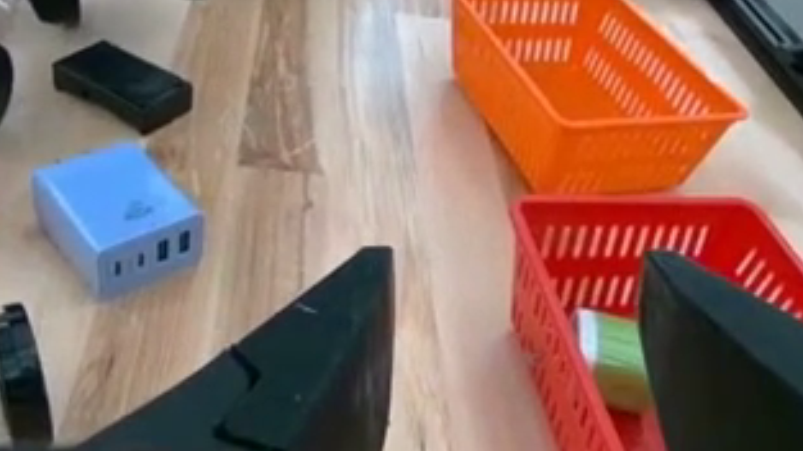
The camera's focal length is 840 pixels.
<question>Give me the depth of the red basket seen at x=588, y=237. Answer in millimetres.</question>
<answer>About 337 mm.</answer>
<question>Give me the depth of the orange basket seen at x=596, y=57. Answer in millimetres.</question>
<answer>About 527 mm.</answer>
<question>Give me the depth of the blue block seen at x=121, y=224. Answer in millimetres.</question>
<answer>About 315 mm.</answer>
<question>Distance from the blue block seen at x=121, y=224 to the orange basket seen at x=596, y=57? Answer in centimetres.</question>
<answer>About 31.7 cm.</answer>
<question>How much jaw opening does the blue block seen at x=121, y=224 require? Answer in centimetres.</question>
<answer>About 5.0 cm.</answer>
